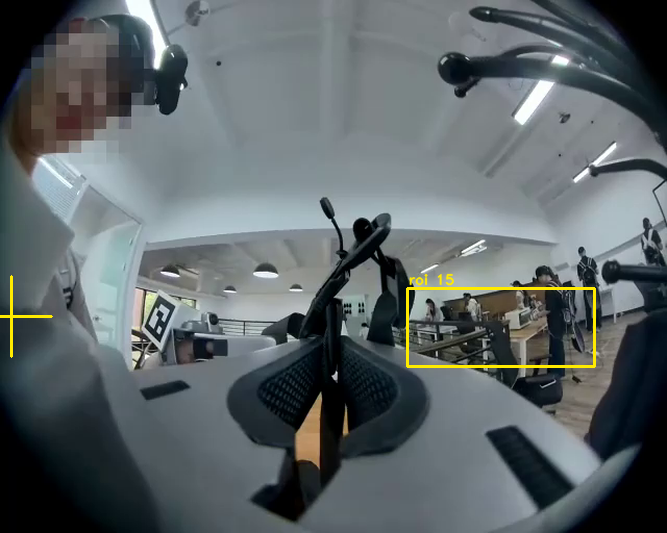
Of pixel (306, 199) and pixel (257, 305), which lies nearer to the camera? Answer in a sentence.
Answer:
Between pixel (306, 199) and pixel (257, 305), the one that comes first in depth is pixel (306, 199).
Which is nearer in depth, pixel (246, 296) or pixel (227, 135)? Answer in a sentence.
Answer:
Between pixel (246, 296) and pixel (227, 135), the lens is nearest to pixel (227, 135).
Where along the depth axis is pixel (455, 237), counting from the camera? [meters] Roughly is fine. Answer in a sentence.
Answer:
From the viewpoint of this photo, pixel (455, 237) is 1.7 meters away.
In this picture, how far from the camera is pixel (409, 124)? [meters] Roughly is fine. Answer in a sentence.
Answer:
Pixel (409, 124) sits 1.7 meters from the camera.
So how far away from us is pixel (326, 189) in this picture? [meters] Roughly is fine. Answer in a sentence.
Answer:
Looking through the camera, pixel (326, 189) is about 1.7 meters away.
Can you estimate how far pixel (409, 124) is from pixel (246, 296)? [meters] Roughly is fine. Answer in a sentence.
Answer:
Pixel (409, 124) lies at a distance from pixel (246, 296) of about 6.9 meters.
